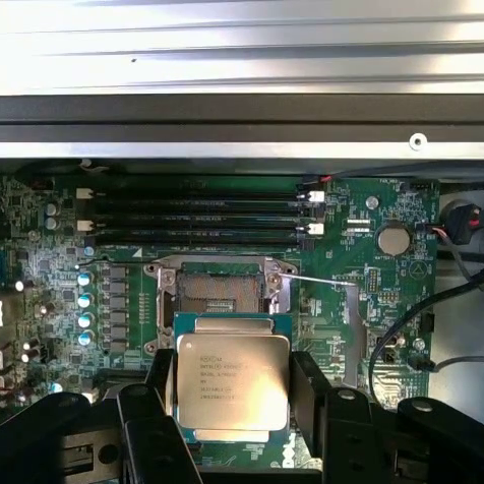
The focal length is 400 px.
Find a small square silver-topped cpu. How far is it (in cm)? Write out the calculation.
Position in the image: (233, 375)
Edges: (177, 382), (287, 382)
Size in pixels = 287 - 177 = 110 px
Actual size ≈ 3.9 cm
Depth = focal length × actual size / size in pixels = 400 × 3.9 / 110 = 14.2 cm
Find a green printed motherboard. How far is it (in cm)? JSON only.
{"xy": [87, 241], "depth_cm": 27.2}
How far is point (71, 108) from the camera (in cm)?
11.9
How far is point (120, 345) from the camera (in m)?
0.276
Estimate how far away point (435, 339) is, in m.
0.284
